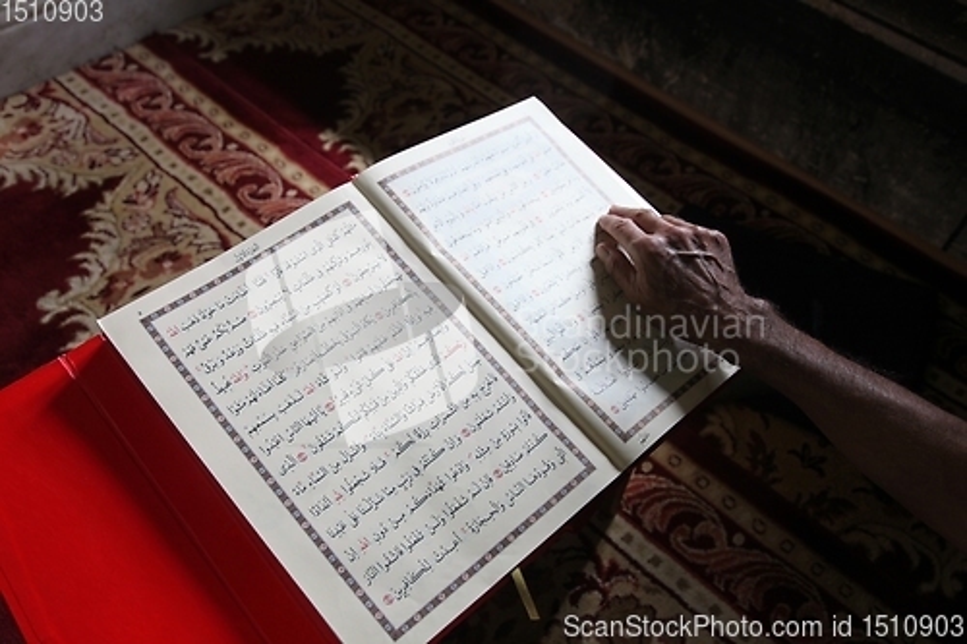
[request] Guess how far the right page of book at (546, 269) is from the lens.
[reply] 96.2 cm.
